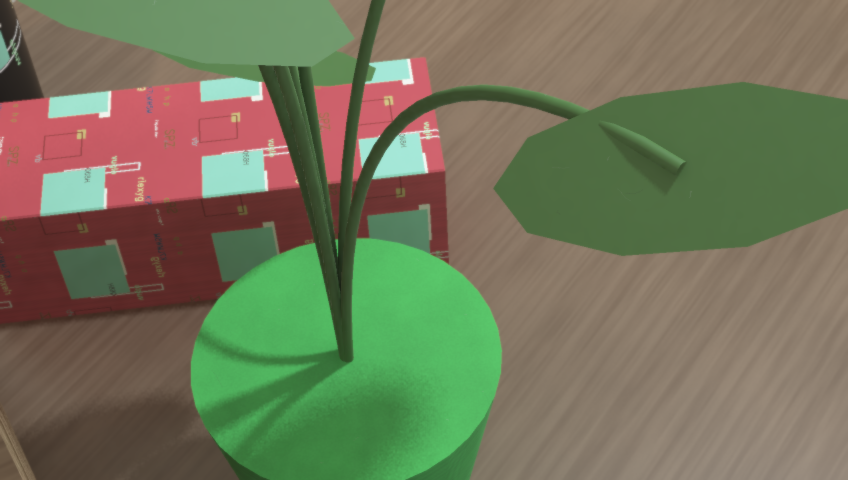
camera to the surface at column 279, row 437 distance pls
[m] Just the number.
=> 0.509
the depth at the surface at column 391, row 424, in m? Just the number.
=> 0.511
Work out how far the surface at column 833, row 298 is from the camera's viewpoint. [m] Just the number.
=> 0.672
Please compare the surface at column 220, row 475 and the surface at column 509, row 157 and say which is nearer to the camera.
=> surface at column 220, row 475
Depth estimate for the surface at column 179, row 115, please. [m] Just the number.
=> 0.665
Estimate how far from the lens the surface at column 158, row 291 is. [m] Just the number.
=> 0.676
